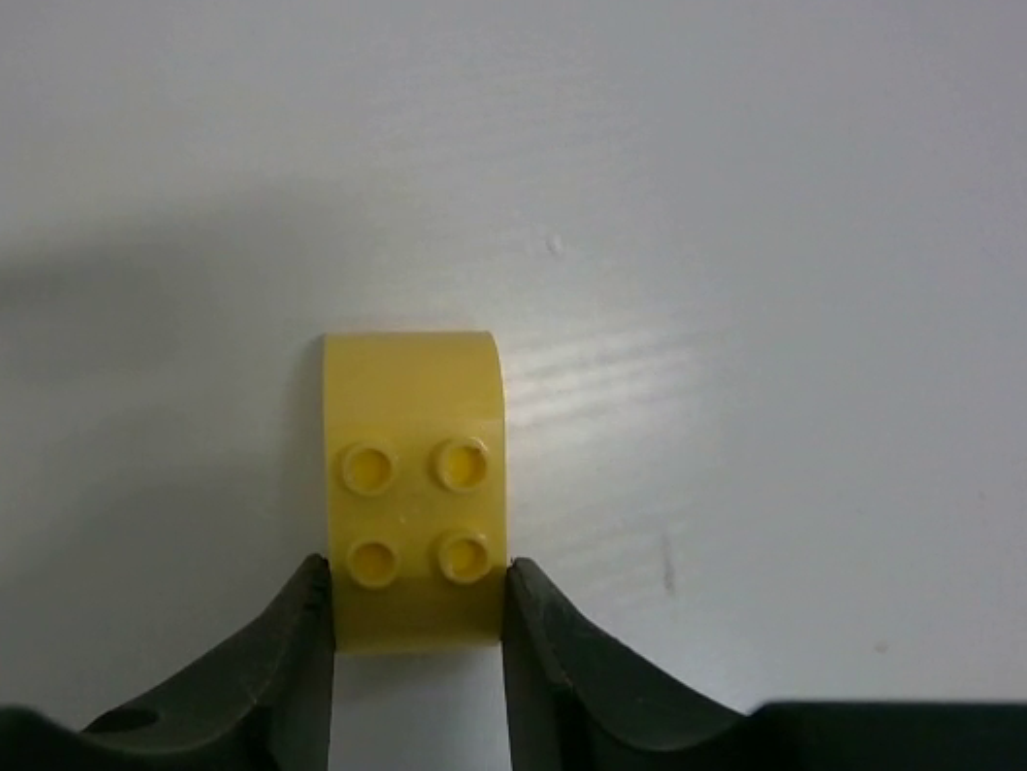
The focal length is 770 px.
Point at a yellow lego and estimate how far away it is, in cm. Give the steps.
Position in the image: (410, 399)
Edges: (412, 335), (420, 649)
Span in the image = √((420 − 412)² + (649 − 335)²) = 314 px
Physical span ≈ 5.6 cm
Depth = focal length × physical span / span in the image = 770 × 5.6 / 314 = 13.7 cm
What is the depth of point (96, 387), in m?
0.144
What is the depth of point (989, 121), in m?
0.170
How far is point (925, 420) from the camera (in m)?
0.174
